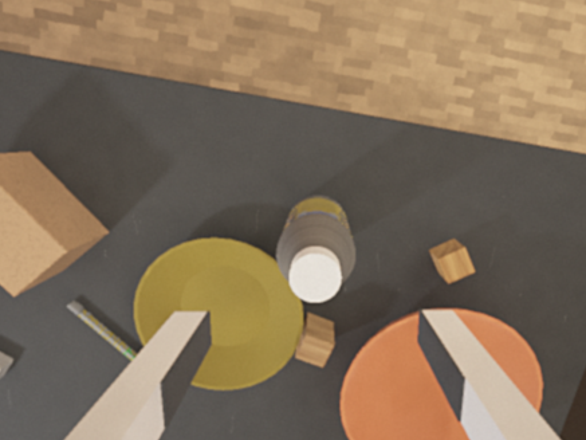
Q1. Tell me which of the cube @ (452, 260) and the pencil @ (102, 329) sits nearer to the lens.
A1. The cube

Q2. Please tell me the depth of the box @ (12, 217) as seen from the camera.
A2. Approximately 28.2 centimetres

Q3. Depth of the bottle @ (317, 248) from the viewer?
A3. Approximately 20.5 centimetres

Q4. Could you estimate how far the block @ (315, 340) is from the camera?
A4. Approximately 30.5 centimetres

